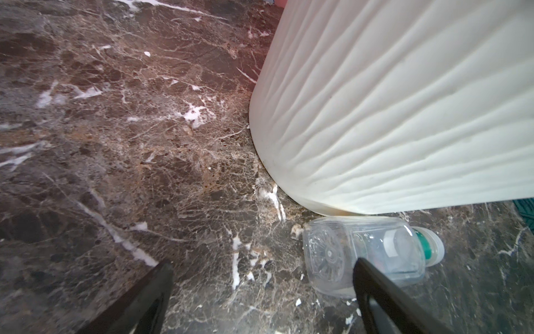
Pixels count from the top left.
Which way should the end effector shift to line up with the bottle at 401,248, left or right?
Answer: right
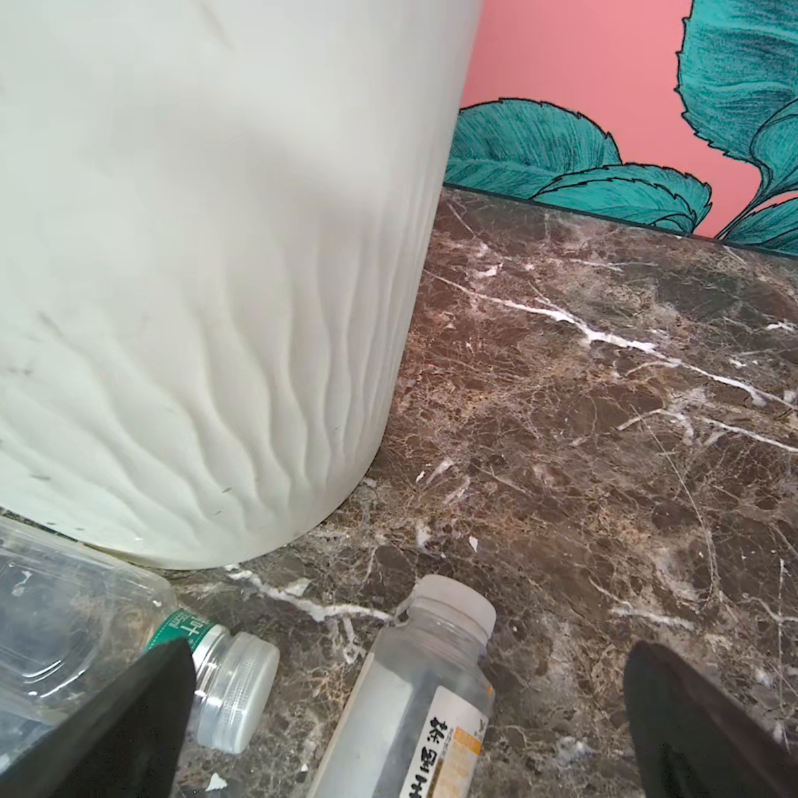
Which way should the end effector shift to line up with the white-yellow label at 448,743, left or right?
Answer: right
